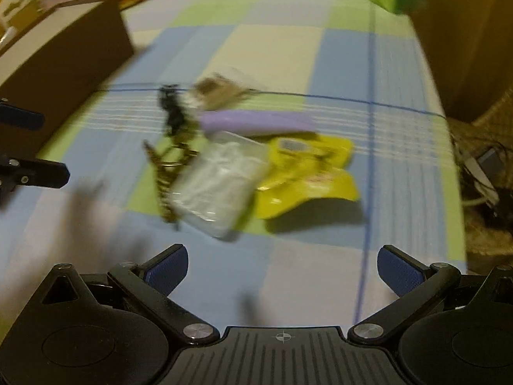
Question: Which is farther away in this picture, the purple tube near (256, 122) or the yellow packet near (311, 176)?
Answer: The purple tube.

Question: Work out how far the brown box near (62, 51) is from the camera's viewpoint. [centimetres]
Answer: Around 29.2 cm.

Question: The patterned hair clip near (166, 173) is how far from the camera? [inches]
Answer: Around 10.4 in.

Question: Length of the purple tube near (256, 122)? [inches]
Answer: Around 4.7 in.

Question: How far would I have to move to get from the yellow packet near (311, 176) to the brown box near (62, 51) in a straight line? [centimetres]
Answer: Around 37.8 cm.

